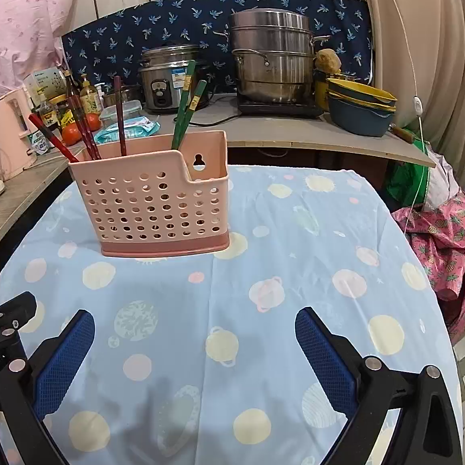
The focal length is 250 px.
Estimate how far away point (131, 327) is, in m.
0.259
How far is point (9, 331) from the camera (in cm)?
8.9
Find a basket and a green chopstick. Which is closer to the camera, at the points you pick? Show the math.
Basket: pixel (157, 200), depth ≈ 28.0 cm
Green chopstick: pixel (192, 62), depth ≈ 22.2 cm
Comparison: 22.2 < 28.0
Answer: green chopstick
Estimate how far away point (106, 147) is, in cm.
29.4
